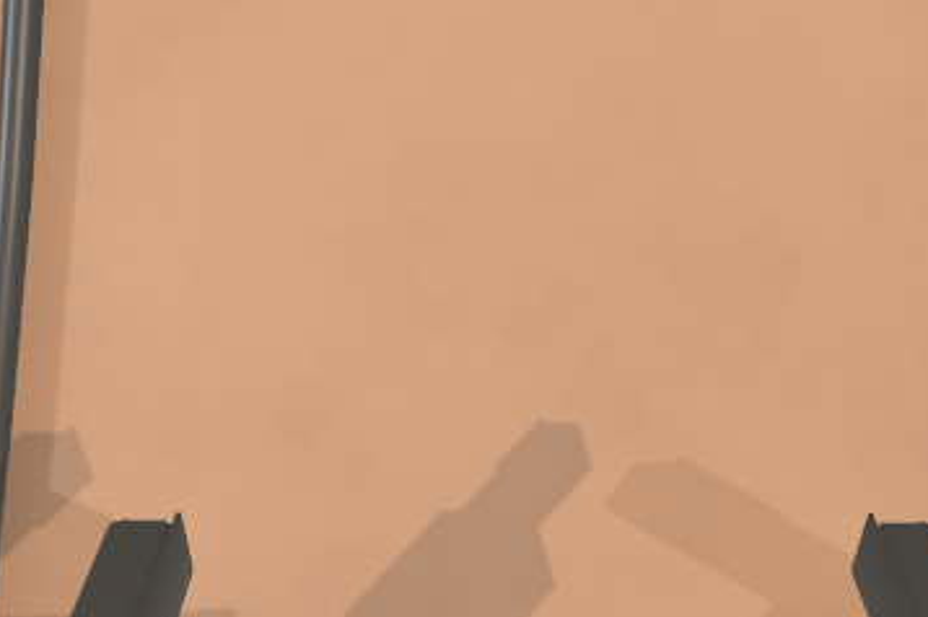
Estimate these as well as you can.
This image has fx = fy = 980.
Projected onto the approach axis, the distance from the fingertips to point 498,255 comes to 7.2 cm.
